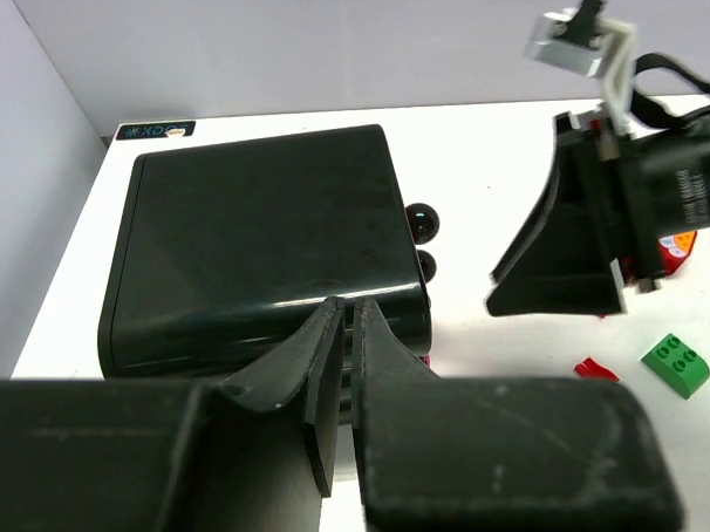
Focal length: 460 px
1. Moving leftward in the image from the black round knob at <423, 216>, is the gripper heading away from or toward the green brick at <675, 362>?
Away from.
2. To approach the black round knob from its side facing toward the gripper, should you come in from the right or left, in the camera's view?
Left.
